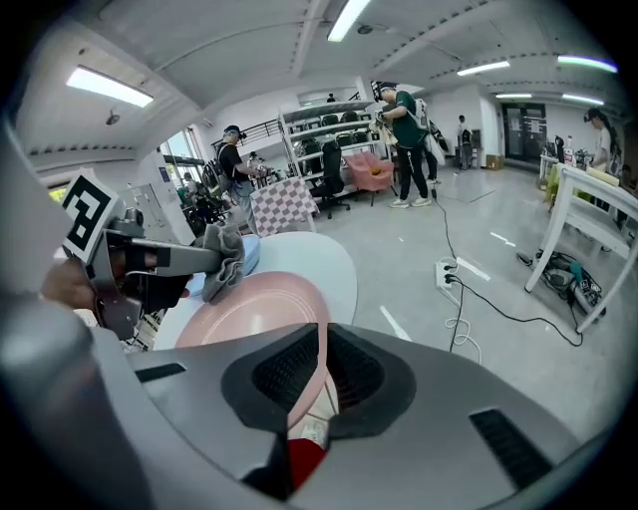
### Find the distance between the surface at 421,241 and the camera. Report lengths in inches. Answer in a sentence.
The camera sees the surface at 421,241 at a depth of 49.3 inches.

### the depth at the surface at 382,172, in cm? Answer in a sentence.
The range from the camera to the surface at 382,172 is 219.0 centimetres.

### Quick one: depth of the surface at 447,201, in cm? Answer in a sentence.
The range from the camera to the surface at 447,201 is 171.3 centimetres.

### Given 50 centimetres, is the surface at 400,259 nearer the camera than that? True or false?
False.

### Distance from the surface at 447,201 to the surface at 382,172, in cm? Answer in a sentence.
A straight line from the surface at 382,172 to the surface at 447,201 would be 107.6 centimetres long.

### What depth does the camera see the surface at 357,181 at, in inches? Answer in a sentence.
The surface at 357,181 is at a depth of 91.1 inches.

